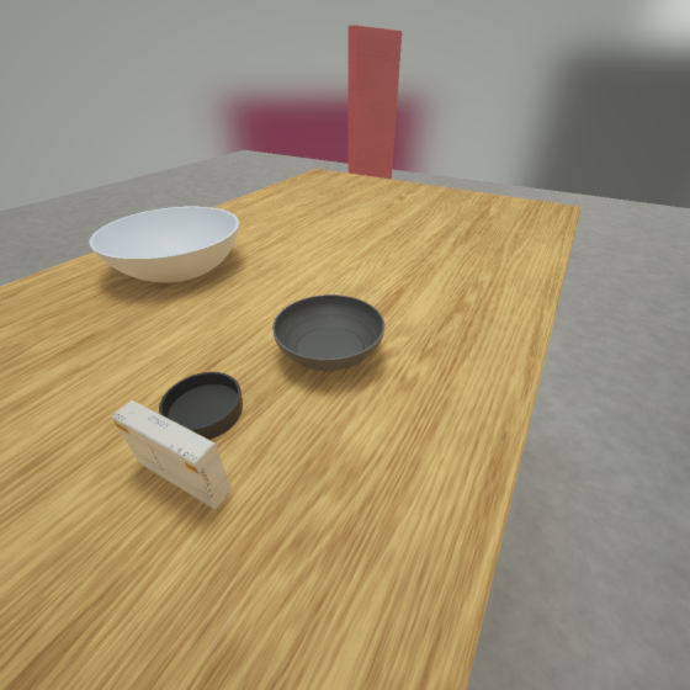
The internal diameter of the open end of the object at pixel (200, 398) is 0.05 m.
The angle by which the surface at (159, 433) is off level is 1°.
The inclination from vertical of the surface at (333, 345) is 90°.
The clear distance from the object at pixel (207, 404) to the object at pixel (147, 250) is 0.14 m.
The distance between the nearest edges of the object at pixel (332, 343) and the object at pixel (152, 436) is 0.09 m.
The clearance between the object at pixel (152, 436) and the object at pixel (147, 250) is 0.19 m.
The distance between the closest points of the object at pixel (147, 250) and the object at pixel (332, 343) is 0.12 m.
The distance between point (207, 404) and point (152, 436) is 0.07 m.
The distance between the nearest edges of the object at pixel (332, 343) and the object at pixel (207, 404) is 0.04 m.
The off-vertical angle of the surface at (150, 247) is 48°.
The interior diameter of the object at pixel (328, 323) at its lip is 0.09 m.
